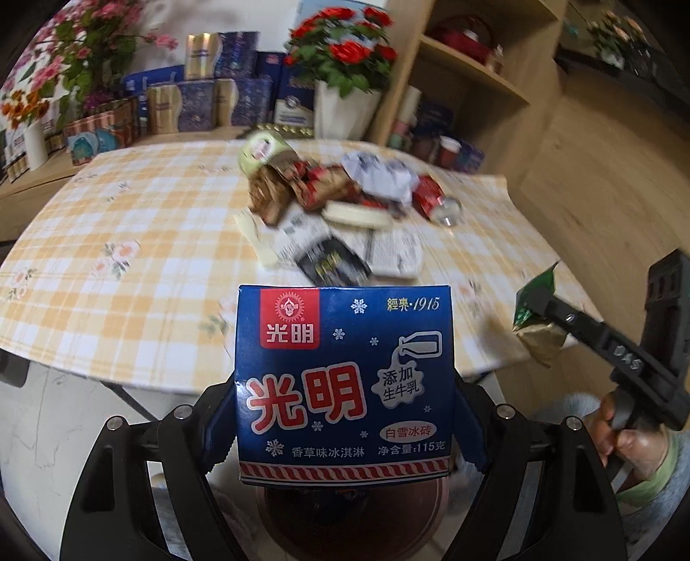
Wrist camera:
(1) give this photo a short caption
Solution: gripper holding a blue carton
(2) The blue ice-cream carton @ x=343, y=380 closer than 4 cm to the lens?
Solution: Nope.
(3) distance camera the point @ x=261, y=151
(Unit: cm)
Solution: It's about 32.9 cm away.
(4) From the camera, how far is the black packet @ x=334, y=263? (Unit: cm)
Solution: It's roughly 24.7 cm from the lens.
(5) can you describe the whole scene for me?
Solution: a black gripper holds up a blue carton with red and white chinese lettering in front of a table with a yellow and white checked cloth. crumpled wrappers and other packaging are piled on the table, with flowers and blue boxes behind it. on the right, a hand holds another black gripper device near a green and brown wrapper.
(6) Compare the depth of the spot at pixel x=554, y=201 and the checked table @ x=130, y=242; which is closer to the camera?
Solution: Should be the checked table @ x=130, y=242.
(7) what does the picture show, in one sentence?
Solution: a blue box is held in a gripper's jaws by a checked table littered with crumpled packaging, with flowers and shelves in the background.
